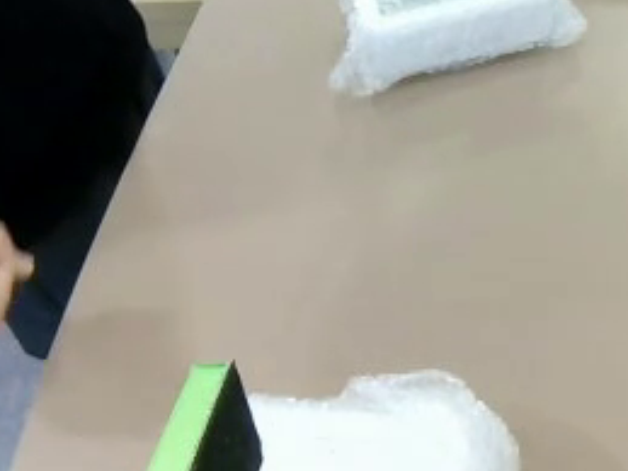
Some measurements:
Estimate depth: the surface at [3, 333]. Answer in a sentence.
The picture puts the surface at [3, 333] at a depth of 1761mm.
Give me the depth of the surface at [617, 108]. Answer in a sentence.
The distance from the camera to the surface at [617, 108] comes out to 558mm.
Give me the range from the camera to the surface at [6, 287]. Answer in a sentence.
The surface at [6, 287] sits 493mm from the camera.
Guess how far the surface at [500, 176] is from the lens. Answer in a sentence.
The distance between the lens and the surface at [500, 176] is 553mm.
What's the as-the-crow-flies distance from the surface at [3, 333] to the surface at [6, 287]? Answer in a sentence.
Measured in 3D, the distance from the surface at [3, 333] to the surface at [6, 287] is 1363mm.
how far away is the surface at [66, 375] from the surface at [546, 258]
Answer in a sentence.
In the real scene, the surface at [546, 258] and the surface at [66, 375] are separated by 310mm, point to point.
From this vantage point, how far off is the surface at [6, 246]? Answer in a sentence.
The estimated depth of the surface at [6, 246] from the camera is 510mm.
